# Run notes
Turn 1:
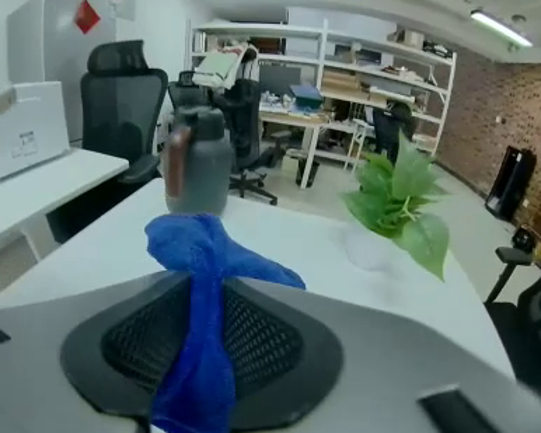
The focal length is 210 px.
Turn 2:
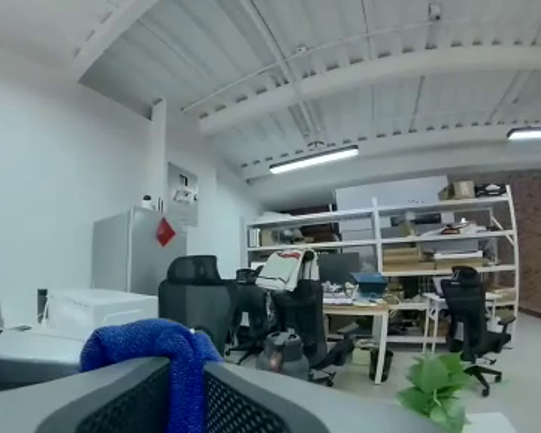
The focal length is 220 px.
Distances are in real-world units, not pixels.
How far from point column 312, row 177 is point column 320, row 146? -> about 1.9 feet
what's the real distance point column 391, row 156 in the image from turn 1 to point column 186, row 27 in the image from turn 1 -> about 10.3 feet
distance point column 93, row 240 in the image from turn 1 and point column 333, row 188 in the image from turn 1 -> about 8.2 feet
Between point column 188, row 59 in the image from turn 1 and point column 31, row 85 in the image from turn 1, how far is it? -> about 9.7 feet
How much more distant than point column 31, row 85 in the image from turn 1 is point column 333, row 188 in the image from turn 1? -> about 7.5 feet
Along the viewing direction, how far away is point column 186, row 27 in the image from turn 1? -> about 6.9 feet
